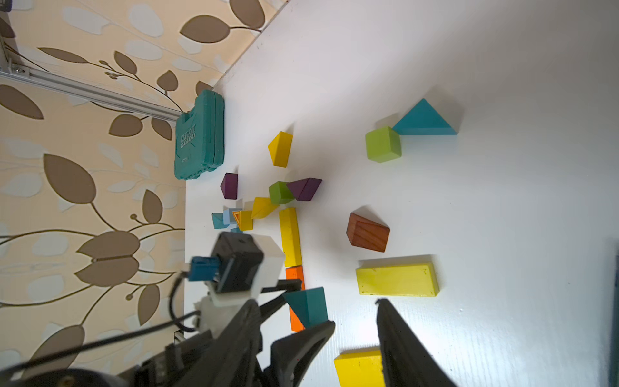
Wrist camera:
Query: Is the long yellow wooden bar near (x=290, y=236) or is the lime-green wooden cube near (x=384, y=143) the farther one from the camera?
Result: the long yellow wooden bar
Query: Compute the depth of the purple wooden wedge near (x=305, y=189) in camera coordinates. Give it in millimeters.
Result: 330 mm
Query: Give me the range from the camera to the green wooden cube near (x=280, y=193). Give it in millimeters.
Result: 362 mm
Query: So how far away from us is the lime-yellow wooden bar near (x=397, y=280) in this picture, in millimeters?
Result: 240 mm
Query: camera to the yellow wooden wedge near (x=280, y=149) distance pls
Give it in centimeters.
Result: 38.6 cm
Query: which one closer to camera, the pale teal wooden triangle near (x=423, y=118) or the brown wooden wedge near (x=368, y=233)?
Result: the pale teal wooden triangle
